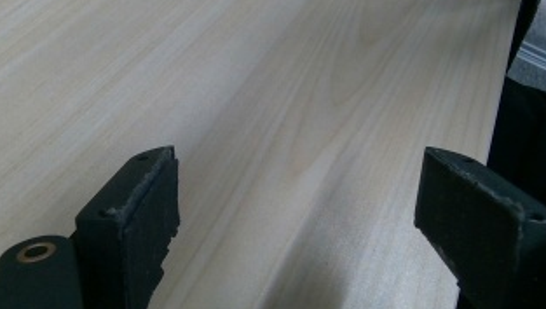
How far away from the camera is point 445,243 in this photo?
88 millimetres

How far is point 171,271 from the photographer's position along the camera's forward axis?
0.122m

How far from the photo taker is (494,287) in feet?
0.238

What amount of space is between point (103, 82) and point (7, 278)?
109 millimetres

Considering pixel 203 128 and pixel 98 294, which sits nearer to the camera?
pixel 98 294

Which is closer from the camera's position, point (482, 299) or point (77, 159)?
point (482, 299)

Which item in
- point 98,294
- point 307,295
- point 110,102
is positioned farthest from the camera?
point 110,102

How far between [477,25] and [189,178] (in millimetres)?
181

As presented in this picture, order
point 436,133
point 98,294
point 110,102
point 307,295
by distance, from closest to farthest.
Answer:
point 98,294 → point 307,295 → point 110,102 → point 436,133

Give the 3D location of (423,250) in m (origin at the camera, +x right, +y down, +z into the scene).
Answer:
(0.055, 0.035, 0.142)

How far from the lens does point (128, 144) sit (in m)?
0.141

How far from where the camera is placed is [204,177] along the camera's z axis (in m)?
0.140

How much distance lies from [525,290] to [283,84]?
0.120 metres

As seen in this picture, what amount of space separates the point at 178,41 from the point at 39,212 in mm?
91

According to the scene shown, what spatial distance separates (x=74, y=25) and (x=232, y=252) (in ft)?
0.399

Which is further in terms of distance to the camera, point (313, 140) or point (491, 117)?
point (491, 117)

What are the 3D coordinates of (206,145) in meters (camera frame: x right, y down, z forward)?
(-0.026, -0.003, 0.146)

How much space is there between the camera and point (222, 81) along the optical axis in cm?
16.2

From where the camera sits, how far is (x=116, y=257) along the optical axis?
0.067 meters

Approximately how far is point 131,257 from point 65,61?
119 mm

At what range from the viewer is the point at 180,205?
0.133 m

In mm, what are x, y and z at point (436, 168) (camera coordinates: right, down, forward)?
(40, 3, 93)

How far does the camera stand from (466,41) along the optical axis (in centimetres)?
20.3
